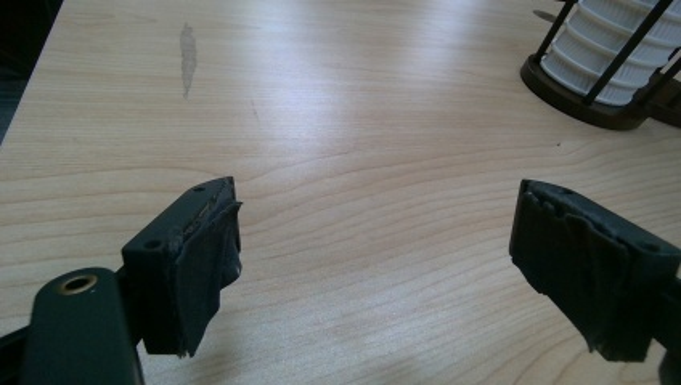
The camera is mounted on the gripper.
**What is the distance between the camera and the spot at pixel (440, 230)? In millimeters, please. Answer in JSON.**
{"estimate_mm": 160}

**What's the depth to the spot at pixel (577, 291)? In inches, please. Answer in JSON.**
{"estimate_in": 3}

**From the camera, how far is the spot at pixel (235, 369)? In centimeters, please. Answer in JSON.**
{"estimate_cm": 10}

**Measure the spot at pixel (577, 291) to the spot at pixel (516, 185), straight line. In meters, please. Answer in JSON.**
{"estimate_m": 0.13}

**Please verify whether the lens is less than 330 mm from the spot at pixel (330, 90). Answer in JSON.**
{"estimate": true}

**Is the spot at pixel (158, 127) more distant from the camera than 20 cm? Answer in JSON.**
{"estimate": false}

